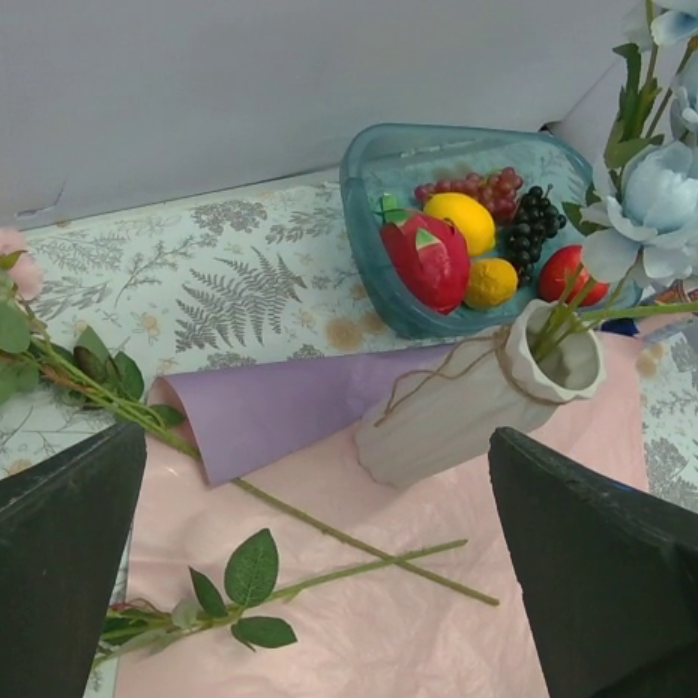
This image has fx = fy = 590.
Measured from the fingertips, the vase is 303 millimetres away.
The fingertips would draw even with the purple sheet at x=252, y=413 after a forward move of 211 millimetres.
To be level with the thin green stem at x=243, y=484, the gripper must still advance 161 millimetres.
The TCP must translate sideways to align with the thin green stem at x=243, y=484, by 64 millimetres left.
